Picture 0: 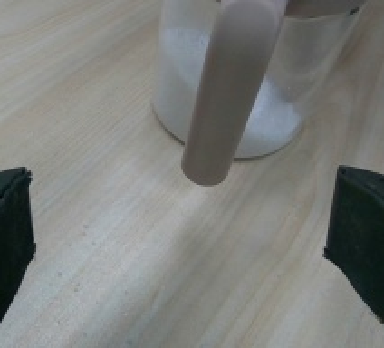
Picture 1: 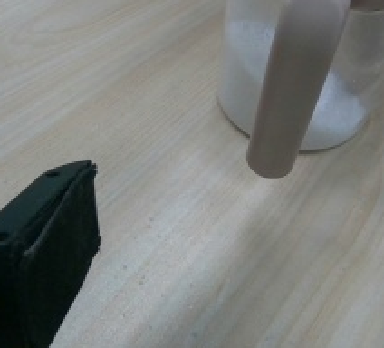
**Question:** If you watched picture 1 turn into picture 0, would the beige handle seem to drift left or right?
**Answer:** left

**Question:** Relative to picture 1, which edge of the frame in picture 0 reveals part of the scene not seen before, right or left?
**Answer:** right

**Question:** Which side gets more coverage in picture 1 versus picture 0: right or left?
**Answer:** left

